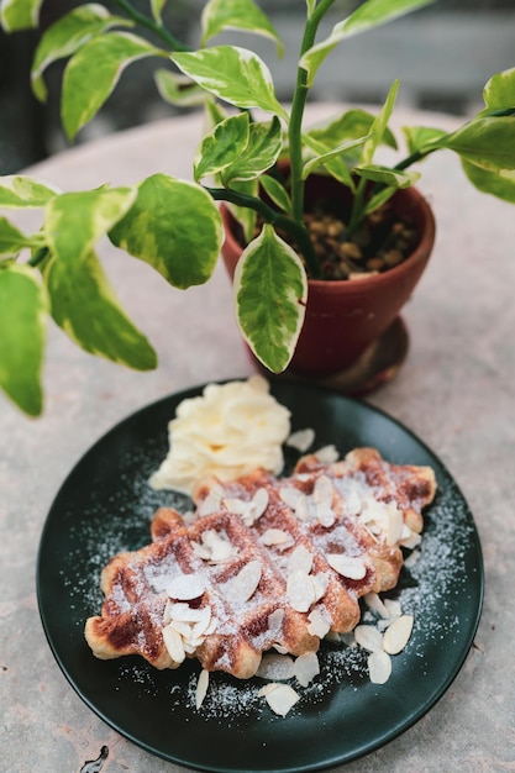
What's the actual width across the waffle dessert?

approx. 9.2cm

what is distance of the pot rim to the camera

approx. 63.7cm

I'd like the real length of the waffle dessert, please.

approx. 18.6cm

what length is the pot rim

approx. 11.2cm

